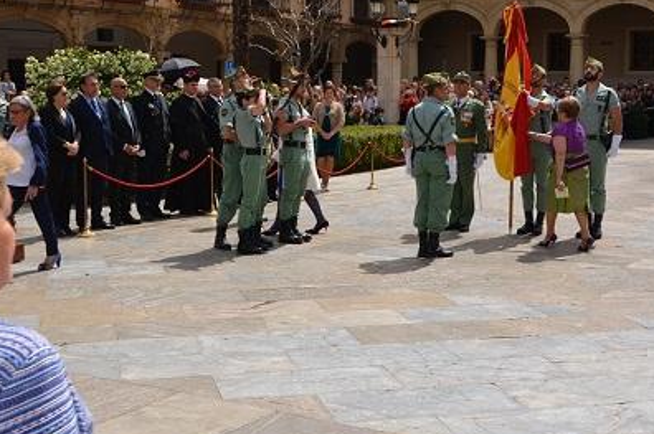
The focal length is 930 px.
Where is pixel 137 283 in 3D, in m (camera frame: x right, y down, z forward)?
(-1.55, 0.54, 7.69)

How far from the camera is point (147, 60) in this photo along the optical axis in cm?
1402

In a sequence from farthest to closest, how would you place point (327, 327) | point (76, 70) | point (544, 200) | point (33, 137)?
point (76, 70)
point (544, 200)
point (33, 137)
point (327, 327)

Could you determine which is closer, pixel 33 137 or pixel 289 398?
pixel 289 398

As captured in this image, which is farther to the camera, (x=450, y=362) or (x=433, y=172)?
(x=433, y=172)

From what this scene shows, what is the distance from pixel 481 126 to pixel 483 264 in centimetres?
241

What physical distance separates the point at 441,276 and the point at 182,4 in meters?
19.1

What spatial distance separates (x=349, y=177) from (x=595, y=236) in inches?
275

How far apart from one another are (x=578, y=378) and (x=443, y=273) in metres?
3.06

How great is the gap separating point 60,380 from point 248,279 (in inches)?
246

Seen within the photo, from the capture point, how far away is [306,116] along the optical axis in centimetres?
958

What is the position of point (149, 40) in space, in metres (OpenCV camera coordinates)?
(-4.71, -4.69, 24.57)

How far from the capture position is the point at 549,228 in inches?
368

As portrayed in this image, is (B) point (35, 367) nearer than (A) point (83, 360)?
Yes

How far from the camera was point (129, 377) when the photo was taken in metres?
5.22

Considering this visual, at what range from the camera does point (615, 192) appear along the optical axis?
1368 cm

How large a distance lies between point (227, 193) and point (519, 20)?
389 centimetres

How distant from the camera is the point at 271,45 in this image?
30123 millimetres

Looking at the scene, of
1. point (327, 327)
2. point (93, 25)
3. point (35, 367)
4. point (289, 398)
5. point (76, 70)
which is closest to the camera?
point (35, 367)

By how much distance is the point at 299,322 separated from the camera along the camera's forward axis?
6.38 metres

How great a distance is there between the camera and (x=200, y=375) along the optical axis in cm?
523

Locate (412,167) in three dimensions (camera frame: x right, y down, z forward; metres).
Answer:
(0.82, -0.48, 8.95)

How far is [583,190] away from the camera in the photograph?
29.5 ft
